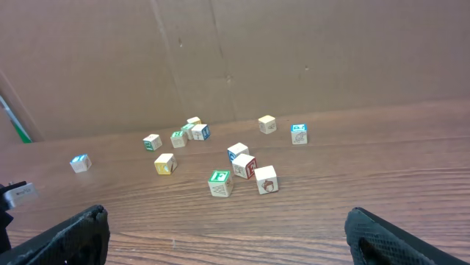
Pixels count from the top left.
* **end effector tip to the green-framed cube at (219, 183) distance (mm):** 288
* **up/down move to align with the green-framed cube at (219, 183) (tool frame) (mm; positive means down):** 161
